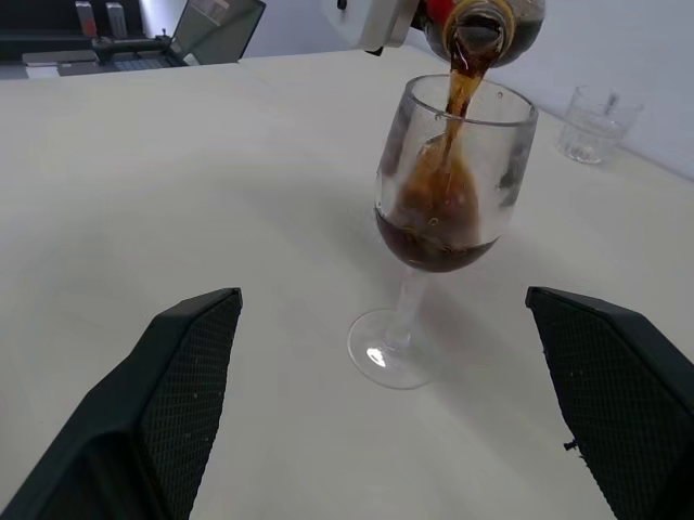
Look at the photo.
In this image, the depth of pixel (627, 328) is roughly 7 centimetres.
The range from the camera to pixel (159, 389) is 6 centimetres.
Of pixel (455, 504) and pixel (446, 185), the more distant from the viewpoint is pixel (455, 504).
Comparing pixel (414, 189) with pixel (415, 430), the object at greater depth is pixel (415, 430).
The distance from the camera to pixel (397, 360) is 29 centimetres.
